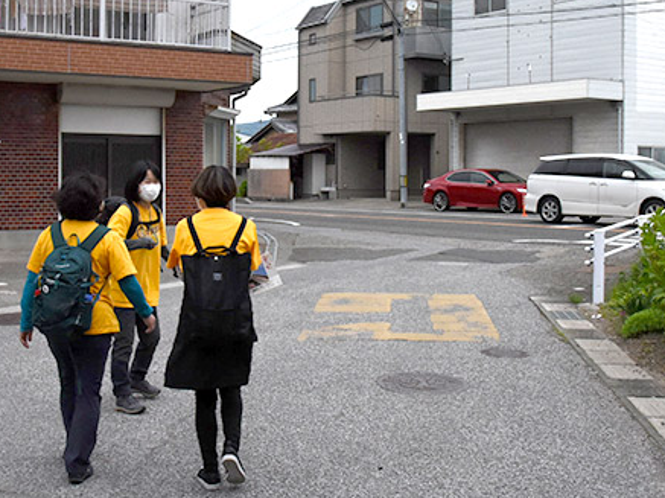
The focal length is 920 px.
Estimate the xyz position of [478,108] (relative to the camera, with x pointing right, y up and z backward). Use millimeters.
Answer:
(5566, 5357, -34953)

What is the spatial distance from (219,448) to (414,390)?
6.45ft

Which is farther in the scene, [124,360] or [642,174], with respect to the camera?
[642,174]

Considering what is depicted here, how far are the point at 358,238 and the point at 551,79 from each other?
50.8 ft

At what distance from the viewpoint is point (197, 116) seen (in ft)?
55.8

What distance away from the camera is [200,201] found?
4891 mm

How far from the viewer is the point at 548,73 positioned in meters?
32.7

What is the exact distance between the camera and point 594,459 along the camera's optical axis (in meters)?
5.33

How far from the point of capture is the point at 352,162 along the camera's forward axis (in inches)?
1684

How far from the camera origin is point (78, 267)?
4.72 meters

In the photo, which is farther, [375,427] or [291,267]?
[291,267]

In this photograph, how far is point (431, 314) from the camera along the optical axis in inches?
400

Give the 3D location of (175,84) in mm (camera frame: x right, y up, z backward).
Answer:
(-2702, 2833, -15559)

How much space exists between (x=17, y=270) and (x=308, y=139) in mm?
30711

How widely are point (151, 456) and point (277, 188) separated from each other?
127ft

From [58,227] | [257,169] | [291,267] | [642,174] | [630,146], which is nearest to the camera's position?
[58,227]

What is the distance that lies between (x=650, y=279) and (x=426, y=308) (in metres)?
2.69

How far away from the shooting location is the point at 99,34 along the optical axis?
14.9 meters

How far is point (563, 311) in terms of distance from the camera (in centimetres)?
1025

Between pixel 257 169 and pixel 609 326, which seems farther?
pixel 257 169

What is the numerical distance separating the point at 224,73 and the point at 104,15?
228 cm

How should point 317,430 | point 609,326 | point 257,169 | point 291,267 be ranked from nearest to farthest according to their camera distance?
1. point 317,430
2. point 609,326
3. point 291,267
4. point 257,169

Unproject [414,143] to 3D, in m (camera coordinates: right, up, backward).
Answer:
(3.69, 4.75, -41.25)
